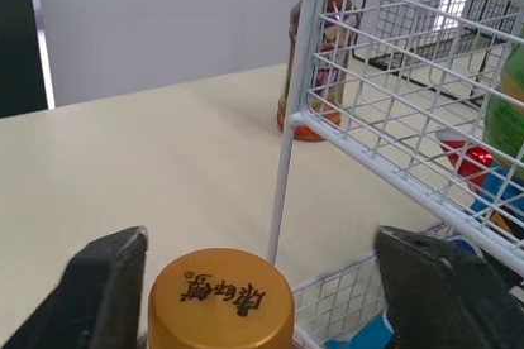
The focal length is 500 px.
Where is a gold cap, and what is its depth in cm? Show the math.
Pixel: (222, 305)
Edges: (148, 329), (293, 329)
Span in the image = 293 − 148 = 145 px
Real span ≈ 2.7 cm
Distance from the camera = focal length × real span ÷ span in the image = 500 × 2.7 ÷ 145 = 9.3 cm
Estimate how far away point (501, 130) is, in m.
0.16
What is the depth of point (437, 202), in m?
0.14
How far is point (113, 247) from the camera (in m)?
0.09
